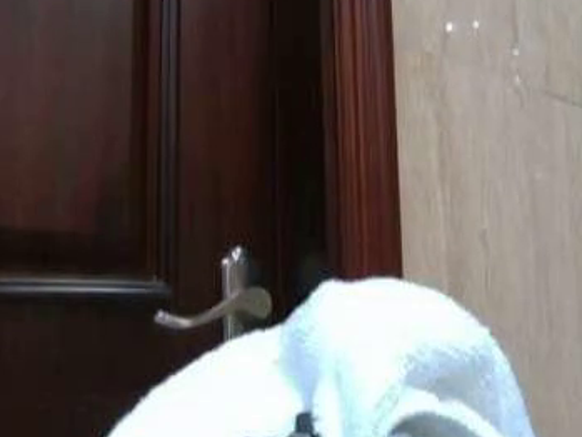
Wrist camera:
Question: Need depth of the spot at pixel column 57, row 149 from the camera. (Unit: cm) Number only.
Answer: 52

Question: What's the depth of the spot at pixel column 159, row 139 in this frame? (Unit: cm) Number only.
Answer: 56

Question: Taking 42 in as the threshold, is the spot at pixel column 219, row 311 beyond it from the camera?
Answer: nope

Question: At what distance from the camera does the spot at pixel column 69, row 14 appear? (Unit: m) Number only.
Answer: 0.54

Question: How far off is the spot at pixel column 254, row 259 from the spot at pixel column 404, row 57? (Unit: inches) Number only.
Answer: 9

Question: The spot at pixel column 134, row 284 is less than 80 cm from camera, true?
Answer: yep

